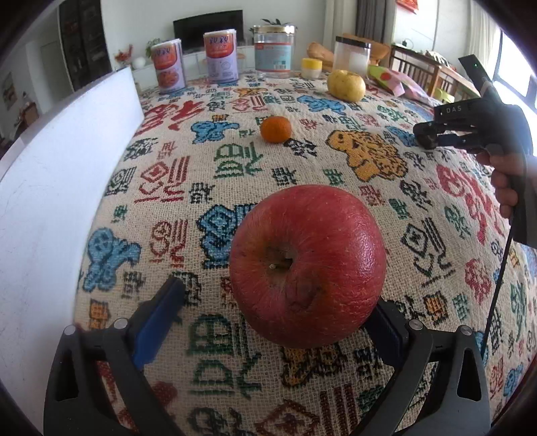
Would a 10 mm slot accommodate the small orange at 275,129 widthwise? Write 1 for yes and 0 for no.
0

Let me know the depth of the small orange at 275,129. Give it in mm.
approximately 182 mm

